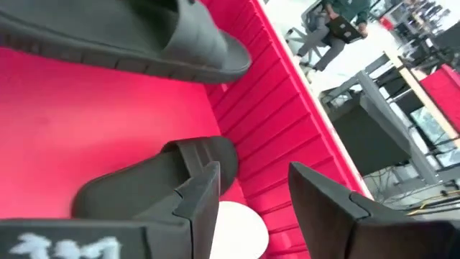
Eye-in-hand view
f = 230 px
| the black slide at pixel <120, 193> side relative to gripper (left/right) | Left |
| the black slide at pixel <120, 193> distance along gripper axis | 0.15 m |
